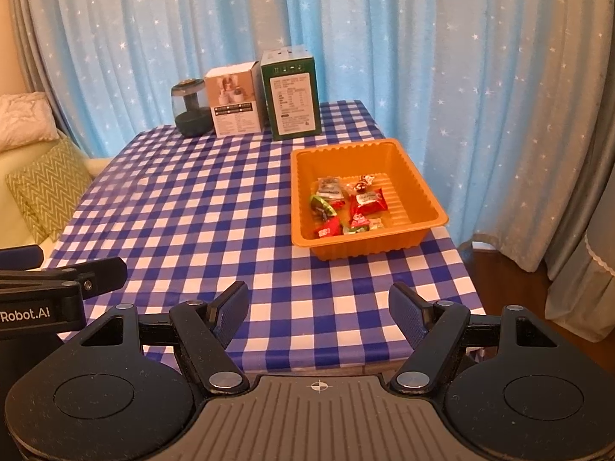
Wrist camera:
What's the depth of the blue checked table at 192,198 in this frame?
about 0.638 m
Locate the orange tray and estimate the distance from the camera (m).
422,189, 0.478 m
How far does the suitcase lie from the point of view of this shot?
can't see any suitcase
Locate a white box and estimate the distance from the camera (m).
234,104, 0.812 m
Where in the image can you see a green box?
292,97
